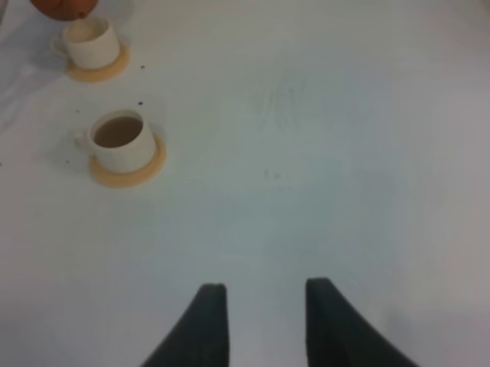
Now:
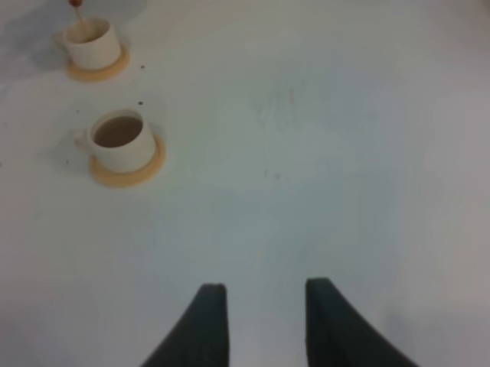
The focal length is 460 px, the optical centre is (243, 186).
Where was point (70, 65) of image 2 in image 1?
[70, 65]
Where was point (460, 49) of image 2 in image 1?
[459, 49]
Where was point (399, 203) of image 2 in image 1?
[398, 204]
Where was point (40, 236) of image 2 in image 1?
[40, 236]
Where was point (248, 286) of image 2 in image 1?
[248, 286]
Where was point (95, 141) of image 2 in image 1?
[95, 142]
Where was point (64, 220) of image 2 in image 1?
[64, 220]
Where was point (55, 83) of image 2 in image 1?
[55, 83]
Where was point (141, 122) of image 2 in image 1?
[141, 122]
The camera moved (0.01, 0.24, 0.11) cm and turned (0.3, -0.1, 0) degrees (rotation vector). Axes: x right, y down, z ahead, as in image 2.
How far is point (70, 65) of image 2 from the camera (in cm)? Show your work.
In image 1: (70, 65)
Lens distortion: small
With the camera's turn undone = (70, 65) rotated by (-0.3, 0.1, 0) degrees = (71, 68)
Shift in y = 68 - 65 = 3 px, too small to triangulate
Depth by eye ≈ 58.7 cm
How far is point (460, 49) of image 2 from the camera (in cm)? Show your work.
In image 1: (459, 49)
Lens distortion: small
With the camera's turn undone = (459, 49) rotated by (-0.3, 0.1, 0) degrees = (460, 52)
Shift in y = 52 - 49 = 3 px, too small to triangulate
Depth by eye ≈ 55.3 cm
